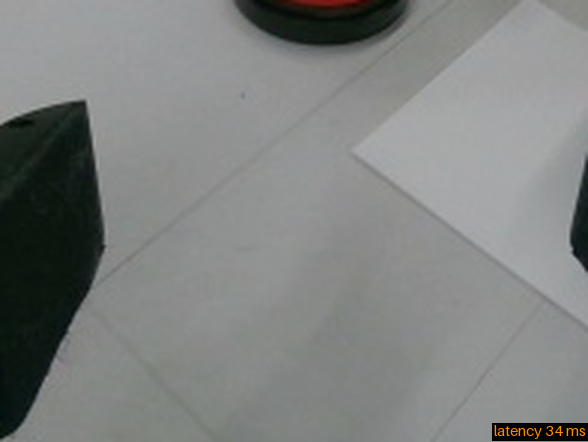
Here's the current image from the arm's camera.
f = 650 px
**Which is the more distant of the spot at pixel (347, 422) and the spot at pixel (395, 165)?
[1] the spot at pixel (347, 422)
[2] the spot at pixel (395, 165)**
2

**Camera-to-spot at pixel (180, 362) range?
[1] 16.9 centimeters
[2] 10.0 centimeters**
1

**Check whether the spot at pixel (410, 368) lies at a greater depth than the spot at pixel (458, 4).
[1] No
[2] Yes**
1

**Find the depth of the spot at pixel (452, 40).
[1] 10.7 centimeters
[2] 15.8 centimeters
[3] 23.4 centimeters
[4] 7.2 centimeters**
3

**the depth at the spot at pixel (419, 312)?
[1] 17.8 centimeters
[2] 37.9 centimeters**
1

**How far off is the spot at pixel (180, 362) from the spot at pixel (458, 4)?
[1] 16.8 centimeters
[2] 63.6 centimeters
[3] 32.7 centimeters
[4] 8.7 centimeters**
1

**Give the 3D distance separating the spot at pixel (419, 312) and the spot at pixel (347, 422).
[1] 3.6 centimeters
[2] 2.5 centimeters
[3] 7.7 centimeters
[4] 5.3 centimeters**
1

